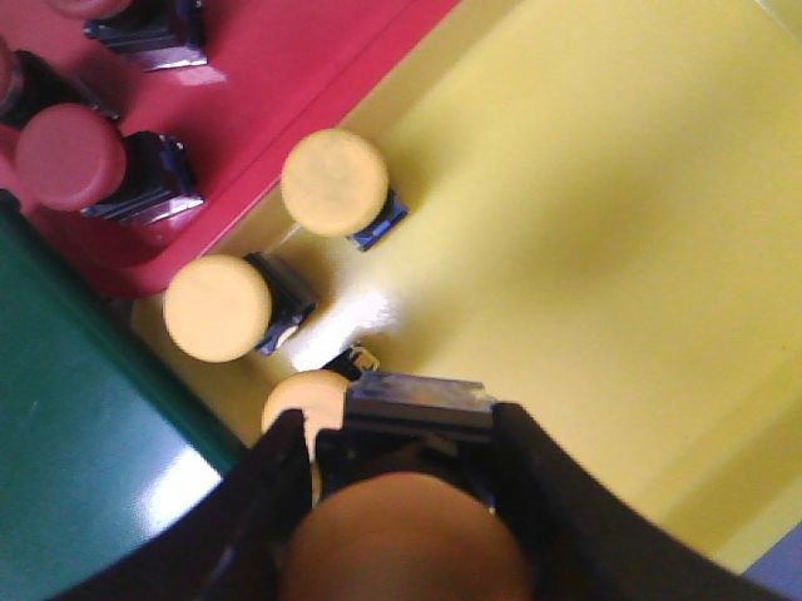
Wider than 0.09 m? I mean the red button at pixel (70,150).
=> no
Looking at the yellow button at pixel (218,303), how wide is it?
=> 0.038 m
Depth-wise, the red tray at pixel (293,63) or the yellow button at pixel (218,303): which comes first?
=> the yellow button
